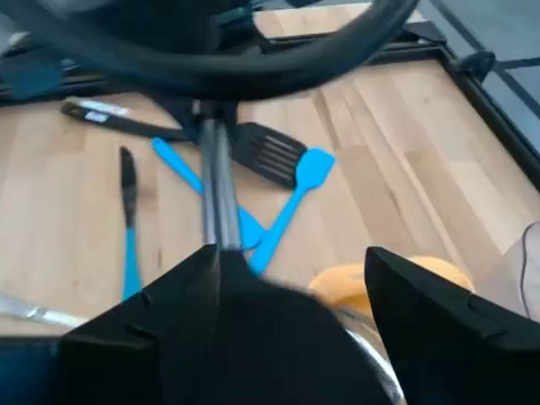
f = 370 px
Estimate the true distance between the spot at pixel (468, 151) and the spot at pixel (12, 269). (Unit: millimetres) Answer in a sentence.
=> It's about 579 millimetres.
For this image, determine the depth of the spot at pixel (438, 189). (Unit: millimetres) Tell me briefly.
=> Roughly 465 millimetres.
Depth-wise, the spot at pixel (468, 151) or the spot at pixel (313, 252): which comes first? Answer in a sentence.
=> I'd say the spot at pixel (313, 252).
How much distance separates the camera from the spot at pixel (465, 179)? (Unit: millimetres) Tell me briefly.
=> Maybe 476 millimetres.
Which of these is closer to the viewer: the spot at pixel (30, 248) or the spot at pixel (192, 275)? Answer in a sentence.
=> The spot at pixel (192, 275) is closer to the camera.
